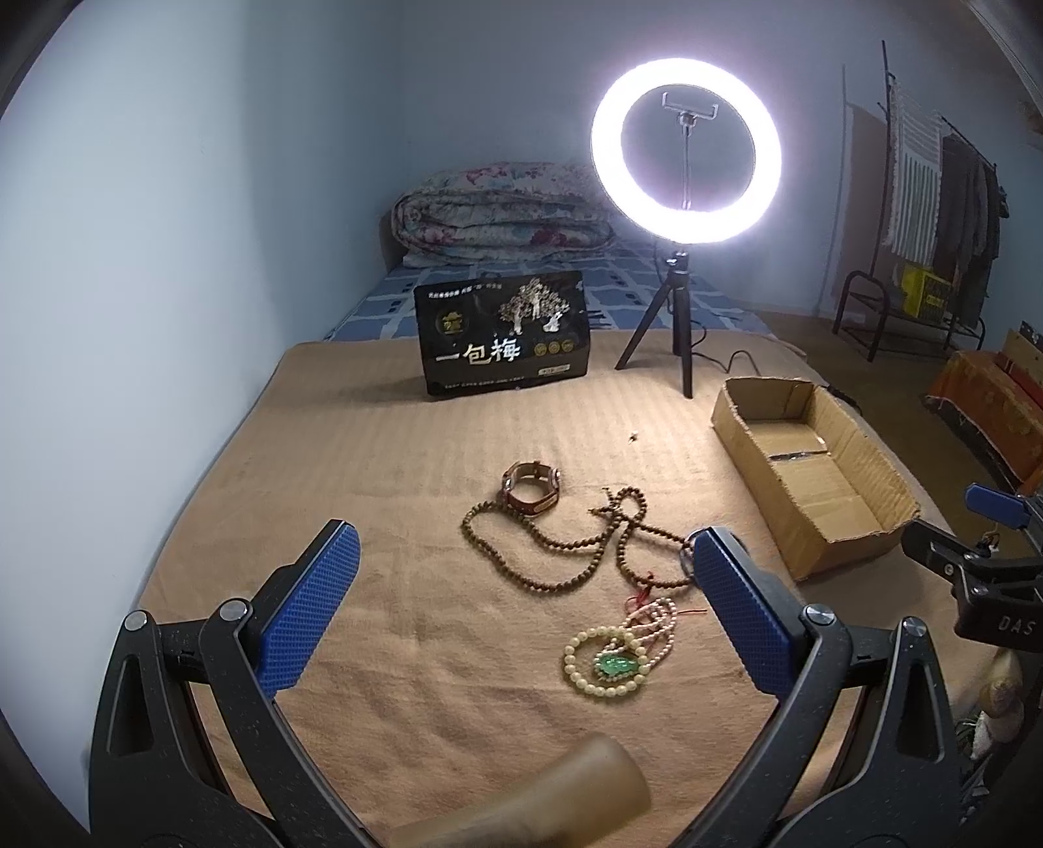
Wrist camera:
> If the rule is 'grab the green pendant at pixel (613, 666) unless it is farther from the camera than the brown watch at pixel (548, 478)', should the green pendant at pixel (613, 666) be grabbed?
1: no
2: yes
2
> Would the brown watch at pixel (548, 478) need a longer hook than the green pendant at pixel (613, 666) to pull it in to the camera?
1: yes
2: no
1
